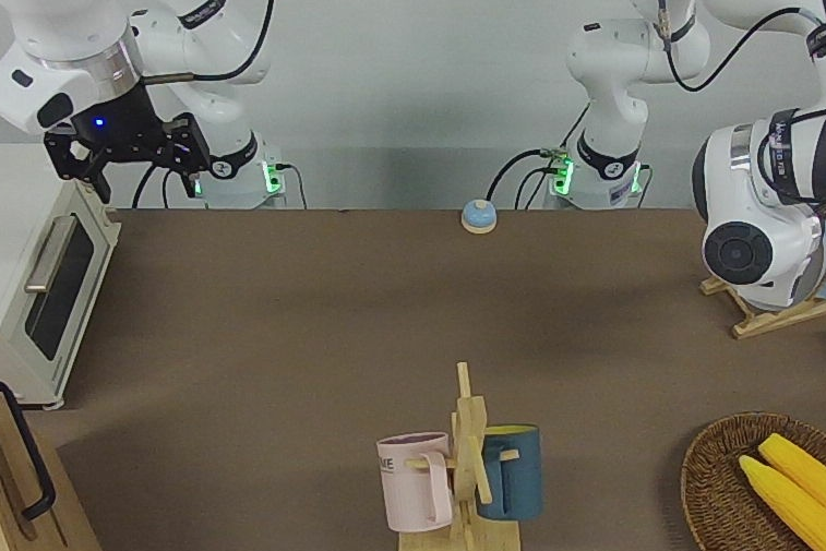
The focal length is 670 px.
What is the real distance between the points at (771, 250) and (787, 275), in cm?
14.8
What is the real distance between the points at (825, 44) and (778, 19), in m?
0.07
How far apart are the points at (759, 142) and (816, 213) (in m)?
0.20
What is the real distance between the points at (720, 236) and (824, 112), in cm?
15.1
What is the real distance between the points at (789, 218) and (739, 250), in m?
0.08
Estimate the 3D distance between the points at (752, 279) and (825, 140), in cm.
15.2
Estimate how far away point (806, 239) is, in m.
0.77
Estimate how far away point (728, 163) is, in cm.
72.3
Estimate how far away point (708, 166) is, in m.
0.74
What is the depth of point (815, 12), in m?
0.70
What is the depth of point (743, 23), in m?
0.77
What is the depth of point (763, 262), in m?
0.70
